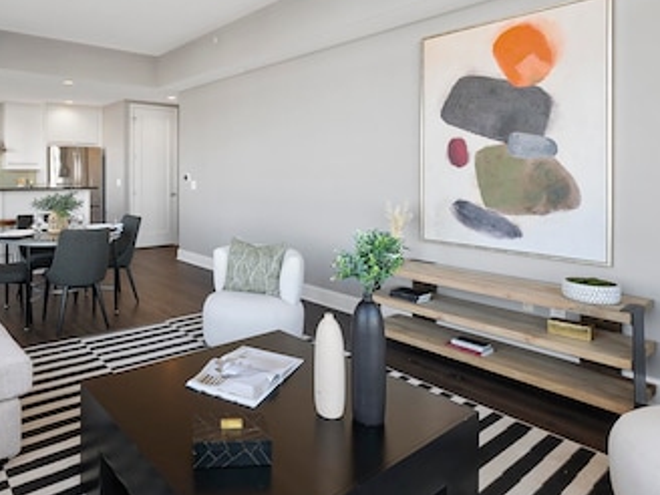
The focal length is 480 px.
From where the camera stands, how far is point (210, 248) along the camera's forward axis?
6237 mm

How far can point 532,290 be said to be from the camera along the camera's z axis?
3276 mm

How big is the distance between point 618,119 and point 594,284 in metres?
0.96

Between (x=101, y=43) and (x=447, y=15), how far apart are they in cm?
402

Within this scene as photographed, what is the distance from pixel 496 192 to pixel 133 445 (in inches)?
115

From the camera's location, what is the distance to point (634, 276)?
3244mm

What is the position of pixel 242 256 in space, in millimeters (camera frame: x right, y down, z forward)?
(-689, 55, 3559)

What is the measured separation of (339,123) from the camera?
14.7 feet

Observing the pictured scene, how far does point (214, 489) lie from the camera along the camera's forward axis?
1.39 m

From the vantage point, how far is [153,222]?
7.57 m

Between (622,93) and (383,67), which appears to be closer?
(622,93)

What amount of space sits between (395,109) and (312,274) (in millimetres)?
1819

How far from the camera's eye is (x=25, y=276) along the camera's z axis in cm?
357

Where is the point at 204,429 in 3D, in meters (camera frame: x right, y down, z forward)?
(-0.42, 0.56, 1.55)

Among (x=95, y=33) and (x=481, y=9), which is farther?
(x=95, y=33)

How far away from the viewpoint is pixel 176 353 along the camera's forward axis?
3.39 meters

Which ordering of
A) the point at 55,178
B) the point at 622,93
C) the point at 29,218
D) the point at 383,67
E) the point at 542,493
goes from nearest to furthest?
the point at 542,493
the point at 622,93
the point at 383,67
the point at 29,218
the point at 55,178

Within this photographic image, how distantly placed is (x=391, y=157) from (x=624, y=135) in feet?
5.09

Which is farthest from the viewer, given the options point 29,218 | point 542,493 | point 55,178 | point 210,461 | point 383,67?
point 55,178

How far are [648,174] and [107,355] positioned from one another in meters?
3.48

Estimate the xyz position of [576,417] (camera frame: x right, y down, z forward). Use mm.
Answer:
(1238, 865, 3129)

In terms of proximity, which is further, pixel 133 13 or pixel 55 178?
pixel 55 178

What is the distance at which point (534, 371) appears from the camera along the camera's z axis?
326cm
